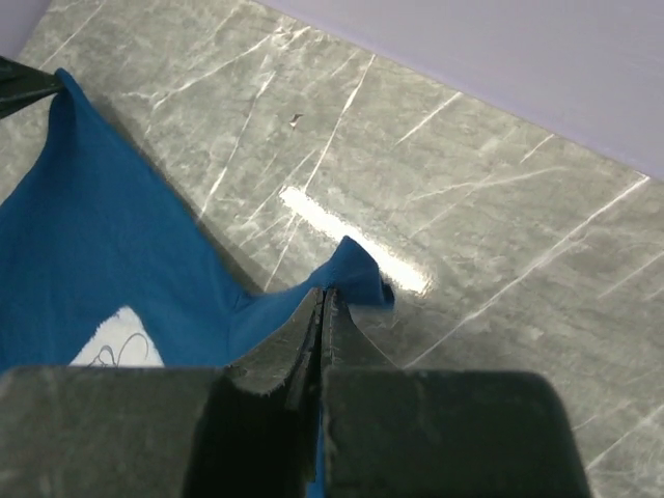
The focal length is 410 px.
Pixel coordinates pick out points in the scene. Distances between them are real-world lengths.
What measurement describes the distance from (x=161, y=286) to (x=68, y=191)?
20.8cm

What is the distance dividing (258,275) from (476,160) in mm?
212

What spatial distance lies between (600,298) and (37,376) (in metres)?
0.31

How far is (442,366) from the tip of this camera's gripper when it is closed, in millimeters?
186

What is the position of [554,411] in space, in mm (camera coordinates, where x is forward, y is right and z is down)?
(31, 17, 13)

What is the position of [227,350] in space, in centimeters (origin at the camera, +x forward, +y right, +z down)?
(36.0, -10.0, 9.1)

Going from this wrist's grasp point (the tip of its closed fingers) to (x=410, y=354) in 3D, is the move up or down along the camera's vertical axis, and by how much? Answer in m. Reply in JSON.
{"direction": "down", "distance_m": 0.063}

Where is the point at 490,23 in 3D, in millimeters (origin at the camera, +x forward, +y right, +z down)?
(338, 125, -187)

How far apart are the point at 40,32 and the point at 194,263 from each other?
1.606 ft

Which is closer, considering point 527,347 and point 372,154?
point 527,347

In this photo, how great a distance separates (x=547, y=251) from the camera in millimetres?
290

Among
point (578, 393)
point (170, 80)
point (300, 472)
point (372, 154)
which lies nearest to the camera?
point (300, 472)

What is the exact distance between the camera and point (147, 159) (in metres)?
0.46

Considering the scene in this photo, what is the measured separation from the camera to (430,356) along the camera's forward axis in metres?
0.30

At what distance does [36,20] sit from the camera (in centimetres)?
61.0

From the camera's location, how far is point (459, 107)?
33.5 cm

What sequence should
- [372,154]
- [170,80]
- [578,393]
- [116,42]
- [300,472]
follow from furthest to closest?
[116,42] > [170,80] > [372,154] > [578,393] > [300,472]

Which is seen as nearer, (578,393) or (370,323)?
(578,393)

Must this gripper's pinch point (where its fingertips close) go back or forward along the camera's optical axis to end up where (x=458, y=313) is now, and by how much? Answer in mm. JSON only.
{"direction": "forward", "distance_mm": 155}

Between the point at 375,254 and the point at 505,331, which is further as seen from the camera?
the point at 375,254

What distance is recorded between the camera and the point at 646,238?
0.882 feet

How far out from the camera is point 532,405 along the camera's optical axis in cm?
3.2

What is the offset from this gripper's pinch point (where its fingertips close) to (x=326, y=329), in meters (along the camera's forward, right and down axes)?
(-0.047, 0.002, 0.002)

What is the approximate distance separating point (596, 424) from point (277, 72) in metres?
0.40

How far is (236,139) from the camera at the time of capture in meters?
0.42

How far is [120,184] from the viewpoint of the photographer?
46.0 cm

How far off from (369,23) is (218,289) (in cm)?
28.8
